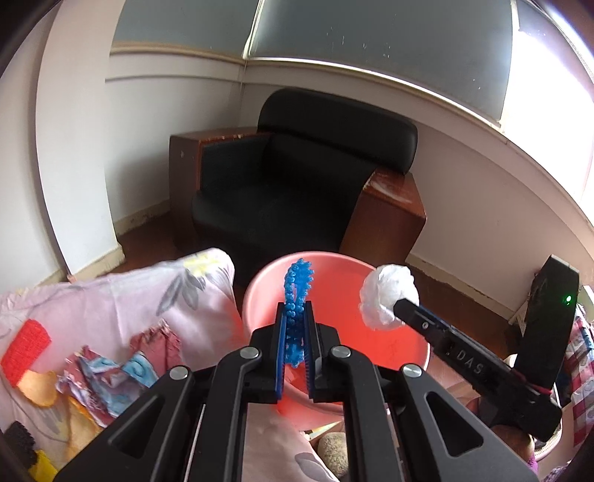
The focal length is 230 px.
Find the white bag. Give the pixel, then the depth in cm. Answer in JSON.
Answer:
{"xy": [386, 297], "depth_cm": 18.4}

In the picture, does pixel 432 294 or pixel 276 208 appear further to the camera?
pixel 432 294

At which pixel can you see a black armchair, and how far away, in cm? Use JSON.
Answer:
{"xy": [297, 178], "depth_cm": 103.3}

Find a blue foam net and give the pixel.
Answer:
(297,297)

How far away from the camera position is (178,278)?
25.6cm

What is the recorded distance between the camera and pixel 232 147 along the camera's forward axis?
817mm

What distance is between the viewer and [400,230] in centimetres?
52.3

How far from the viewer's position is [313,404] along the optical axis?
6.00 inches

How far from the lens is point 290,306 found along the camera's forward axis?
11.6cm

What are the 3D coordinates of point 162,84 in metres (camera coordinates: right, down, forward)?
(-0.665, -0.836, 0.763)

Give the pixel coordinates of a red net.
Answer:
[24, 349]

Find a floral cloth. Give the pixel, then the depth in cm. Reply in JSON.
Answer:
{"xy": [130, 297], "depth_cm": 22.1}

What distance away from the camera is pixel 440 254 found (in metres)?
1.196

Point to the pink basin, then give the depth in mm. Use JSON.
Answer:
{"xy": [365, 361], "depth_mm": 72}

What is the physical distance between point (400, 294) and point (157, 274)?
0.897 ft

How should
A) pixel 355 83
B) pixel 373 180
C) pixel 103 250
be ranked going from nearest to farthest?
pixel 373 180
pixel 103 250
pixel 355 83

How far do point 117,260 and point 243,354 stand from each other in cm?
106.4

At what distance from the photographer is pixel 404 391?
0.058 metres

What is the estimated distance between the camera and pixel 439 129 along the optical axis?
0.852 metres

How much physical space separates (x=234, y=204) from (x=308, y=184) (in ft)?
1.350

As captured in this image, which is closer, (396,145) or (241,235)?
(241,235)

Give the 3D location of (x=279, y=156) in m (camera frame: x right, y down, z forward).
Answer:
(-0.075, -0.457, 1.032)

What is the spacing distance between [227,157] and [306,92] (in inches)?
23.28
